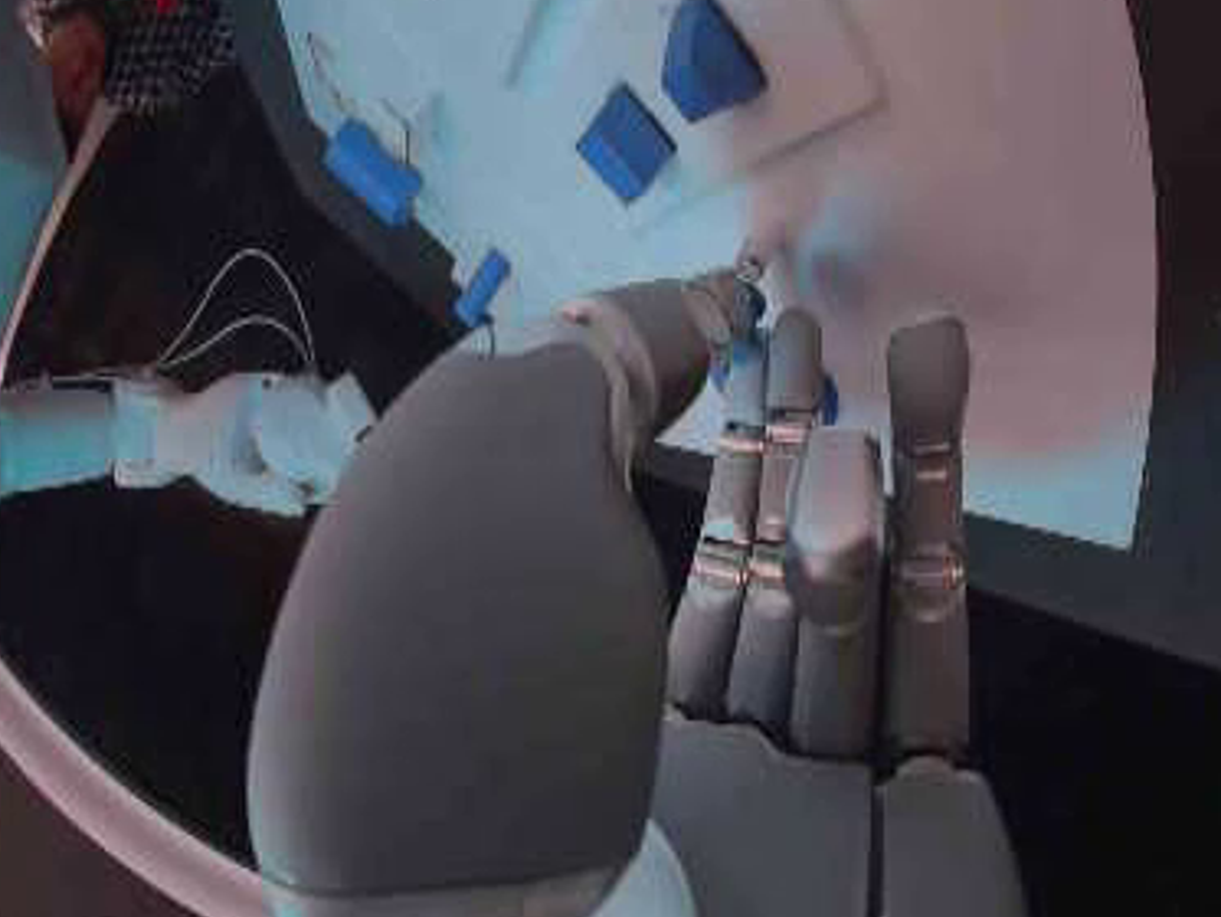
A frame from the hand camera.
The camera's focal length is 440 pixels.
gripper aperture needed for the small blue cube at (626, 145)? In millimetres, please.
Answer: 22 millimetres
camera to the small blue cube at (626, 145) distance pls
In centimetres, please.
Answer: 11.1 centimetres
